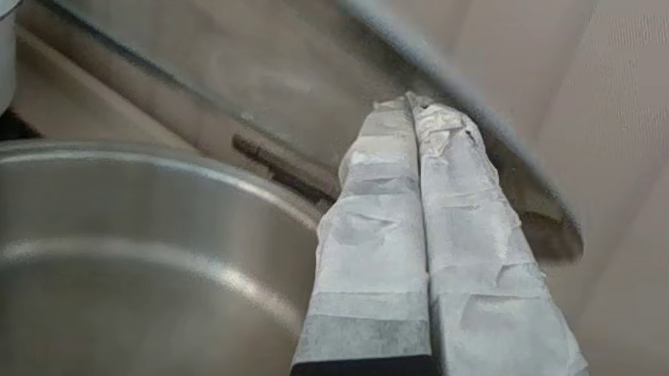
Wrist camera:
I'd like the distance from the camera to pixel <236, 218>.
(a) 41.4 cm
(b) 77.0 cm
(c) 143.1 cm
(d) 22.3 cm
a
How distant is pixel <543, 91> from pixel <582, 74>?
2.7 cm
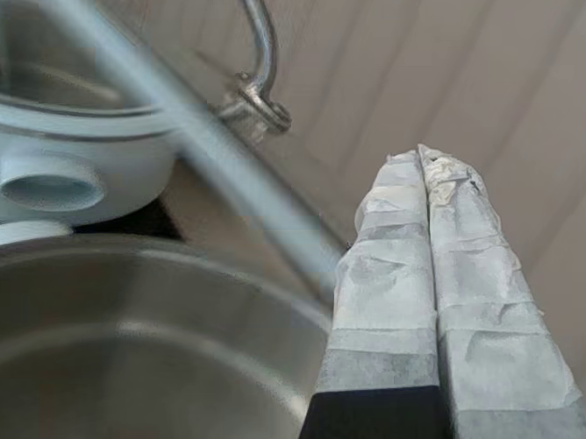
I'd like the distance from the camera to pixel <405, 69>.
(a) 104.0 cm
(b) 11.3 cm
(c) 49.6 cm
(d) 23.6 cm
c
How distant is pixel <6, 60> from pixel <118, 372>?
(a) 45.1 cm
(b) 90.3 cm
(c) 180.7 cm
a
